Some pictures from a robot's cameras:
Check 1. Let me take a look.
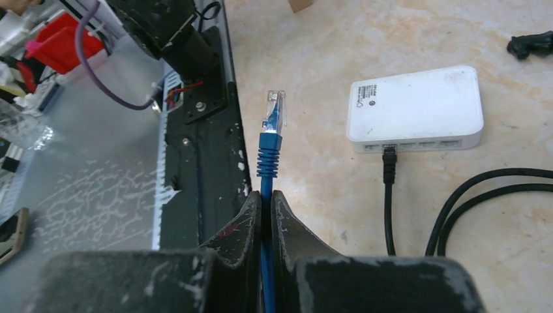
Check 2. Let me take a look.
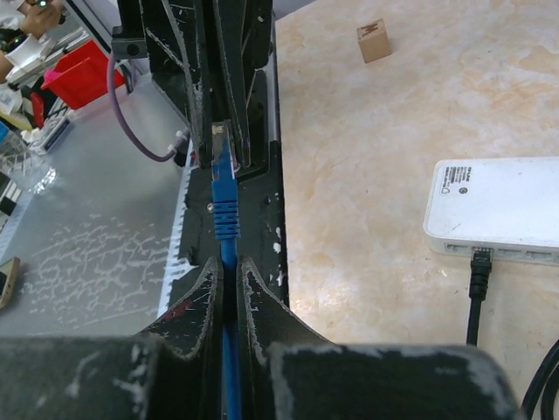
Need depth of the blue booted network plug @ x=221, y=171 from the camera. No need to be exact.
By my estimate, the blue booted network plug @ x=221, y=171 is 13 centimetres from the camera.
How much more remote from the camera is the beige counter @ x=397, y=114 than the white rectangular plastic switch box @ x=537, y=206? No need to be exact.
Seen from the camera, the beige counter @ x=397, y=114 lies further off than the white rectangular plastic switch box @ x=537, y=206 by about 13 centimetres.
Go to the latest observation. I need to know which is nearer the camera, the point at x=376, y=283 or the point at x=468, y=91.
Out of the point at x=376, y=283 and the point at x=468, y=91, closest to the camera is the point at x=376, y=283.
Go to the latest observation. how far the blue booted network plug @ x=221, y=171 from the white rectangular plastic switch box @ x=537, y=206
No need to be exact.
The Euclidean distance from the blue booted network plug @ x=221, y=171 to the white rectangular plastic switch box @ x=537, y=206 measures 21 centimetres.
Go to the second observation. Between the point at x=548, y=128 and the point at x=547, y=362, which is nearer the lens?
Looking at the point at x=547, y=362 and the point at x=548, y=128, the camera sits closer to the point at x=547, y=362.
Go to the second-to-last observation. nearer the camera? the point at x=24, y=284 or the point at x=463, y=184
Between the point at x=463, y=184 and the point at x=24, y=284, the nearer to the camera turns out to be the point at x=463, y=184.
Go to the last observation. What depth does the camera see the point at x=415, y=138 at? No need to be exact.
By my estimate, the point at x=415, y=138 is 35 centimetres from the camera.
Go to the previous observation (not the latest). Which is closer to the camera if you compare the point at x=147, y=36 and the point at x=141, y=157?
The point at x=147, y=36 and the point at x=141, y=157 differ in depth, and the closer of them is the point at x=147, y=36.
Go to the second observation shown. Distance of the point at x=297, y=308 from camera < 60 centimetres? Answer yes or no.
Yes.
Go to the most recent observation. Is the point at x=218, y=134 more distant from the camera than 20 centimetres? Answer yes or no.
No.
